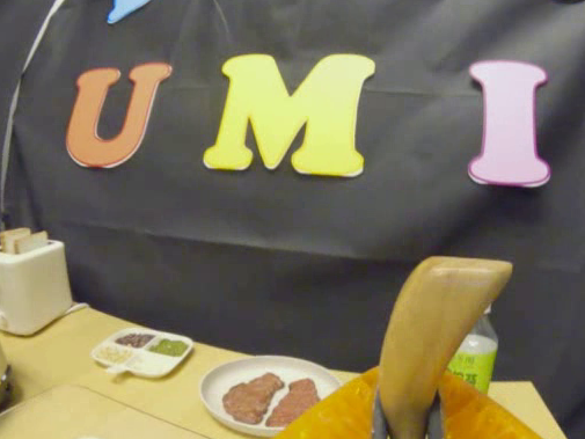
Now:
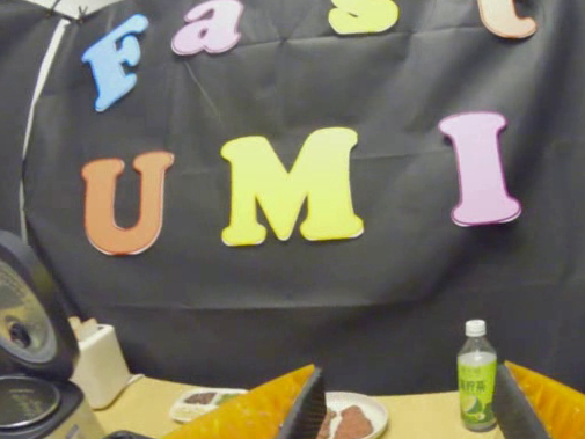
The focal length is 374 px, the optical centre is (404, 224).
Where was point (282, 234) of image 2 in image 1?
[270, 162]
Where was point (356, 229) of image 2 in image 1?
[354, 167]
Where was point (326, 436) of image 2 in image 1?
[261, 411]
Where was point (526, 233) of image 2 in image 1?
[551, 206]
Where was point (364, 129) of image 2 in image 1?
[384, 61]
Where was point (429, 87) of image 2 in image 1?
[465, 29]
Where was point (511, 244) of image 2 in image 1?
[532, 216]
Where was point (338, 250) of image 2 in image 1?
[331, 190]
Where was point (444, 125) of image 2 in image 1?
[475, 70]
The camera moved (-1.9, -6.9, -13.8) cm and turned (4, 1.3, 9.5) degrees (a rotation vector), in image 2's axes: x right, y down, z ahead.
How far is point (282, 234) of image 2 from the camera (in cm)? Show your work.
In image 1: (270, 162)
Lens distortion: too large to triangulate
Depth ≈ 86.9 cm
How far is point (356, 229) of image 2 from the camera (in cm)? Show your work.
In image 1: (354, 167)
Lens distortion: too large to triangulate
Depth ≈ 89.2 cm
